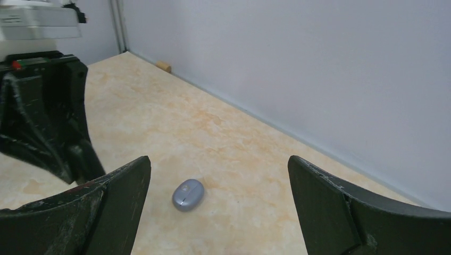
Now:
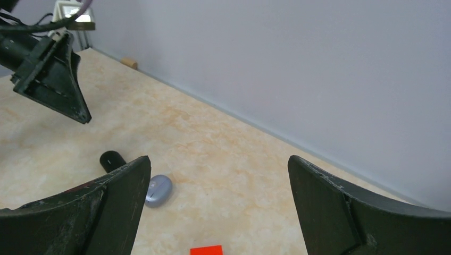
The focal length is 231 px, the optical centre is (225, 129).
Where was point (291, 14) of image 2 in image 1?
[333, 19]
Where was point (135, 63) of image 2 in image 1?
[169, 66]
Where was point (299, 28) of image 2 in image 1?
[342, 33]
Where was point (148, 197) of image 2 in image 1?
[180, 201]
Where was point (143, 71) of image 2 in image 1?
[176, 75]
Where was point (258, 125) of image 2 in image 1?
[291, 132]
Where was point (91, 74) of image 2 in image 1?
[128, 77]
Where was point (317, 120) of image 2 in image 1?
[355, 131]
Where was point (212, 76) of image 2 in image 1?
[245, 81]
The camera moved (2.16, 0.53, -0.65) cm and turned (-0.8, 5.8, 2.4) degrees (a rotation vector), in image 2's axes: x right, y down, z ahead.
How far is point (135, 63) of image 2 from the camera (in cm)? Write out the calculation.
In image 1: (169, 66)
Lens distortion: small
With the camera's turn undone = (169, 66) rotated by (0.8, -5.8, -2.4) degrees = (140, 63)
Parallax in x = 140 - 135 = 5 px, too small to triangulate
Depth by eye ~ 75.9 cm
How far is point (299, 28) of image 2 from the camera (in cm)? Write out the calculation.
In image 1: (342, 33)
Lens distortion: small
With the camera's turn undone = (342, 33) rotated by (0.8, -5.8, -2.4) degrees = (311, 29)
Parallax in x = 311 - 299 = 12 px
Pixels from centre = 311 - 225 = 86 px
Depth = (focal length * move right - pixels from centre * move ahead) / parallax = (231 * 2.16 - 86 * (-0.65)) / 12 = (498.96 - (-55.9)) / 12 = 554.86 / 12 = 46.2 cm
